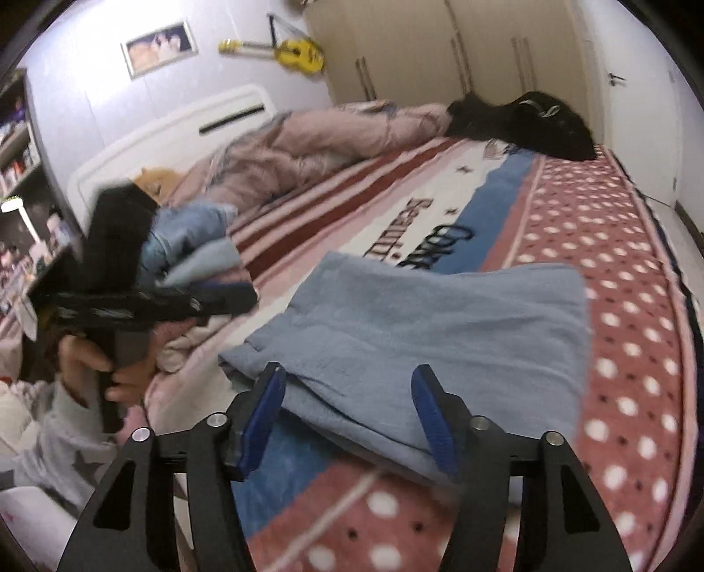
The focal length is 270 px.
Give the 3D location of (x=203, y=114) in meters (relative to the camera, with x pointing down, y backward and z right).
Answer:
(-1.153, -1.216, -0.883)

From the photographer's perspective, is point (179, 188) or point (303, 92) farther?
point (303, 92)

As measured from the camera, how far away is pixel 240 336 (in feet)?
1.049

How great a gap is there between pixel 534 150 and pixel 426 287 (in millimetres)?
769

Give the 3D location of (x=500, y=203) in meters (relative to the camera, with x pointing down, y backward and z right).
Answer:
(-0.165, -0.390, 0.268)

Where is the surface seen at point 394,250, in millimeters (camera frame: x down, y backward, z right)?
(-69, -371, 69)

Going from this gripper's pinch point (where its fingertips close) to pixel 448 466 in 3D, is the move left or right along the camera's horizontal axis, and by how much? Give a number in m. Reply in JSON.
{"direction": "right", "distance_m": 0.030}

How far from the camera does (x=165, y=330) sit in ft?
0.976

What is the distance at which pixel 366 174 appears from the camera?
28.27 inches

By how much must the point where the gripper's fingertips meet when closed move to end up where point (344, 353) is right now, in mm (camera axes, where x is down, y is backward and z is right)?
(4, -73, -2)

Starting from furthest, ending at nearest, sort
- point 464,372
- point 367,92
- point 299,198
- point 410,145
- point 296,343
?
1. point 367,92
2. point 410,145
3. point 299,198
4. point 296,343
5. point 464,372

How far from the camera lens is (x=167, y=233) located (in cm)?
30.7

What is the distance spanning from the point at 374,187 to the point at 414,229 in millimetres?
267

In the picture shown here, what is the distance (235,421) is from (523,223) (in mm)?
425

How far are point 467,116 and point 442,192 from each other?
0.646 meters

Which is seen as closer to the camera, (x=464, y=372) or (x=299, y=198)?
(x=464, y=372)

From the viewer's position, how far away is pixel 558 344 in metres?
0.129

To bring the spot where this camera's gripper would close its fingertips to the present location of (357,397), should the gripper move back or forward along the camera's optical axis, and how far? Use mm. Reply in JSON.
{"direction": "forward", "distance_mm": 36}

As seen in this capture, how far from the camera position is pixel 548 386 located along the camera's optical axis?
0.378ft

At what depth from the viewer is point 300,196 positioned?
0.736 metres

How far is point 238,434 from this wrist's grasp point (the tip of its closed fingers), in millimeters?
68

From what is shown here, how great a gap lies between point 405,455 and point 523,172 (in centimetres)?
64.3

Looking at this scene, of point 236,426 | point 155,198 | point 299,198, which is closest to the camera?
point 236,426

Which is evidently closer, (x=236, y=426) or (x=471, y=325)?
(x=236, y=426)

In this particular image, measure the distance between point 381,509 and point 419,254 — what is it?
29.6 centimetres

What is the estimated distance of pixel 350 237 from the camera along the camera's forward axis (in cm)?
43.6

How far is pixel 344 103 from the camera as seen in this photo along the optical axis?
1972 millimetres
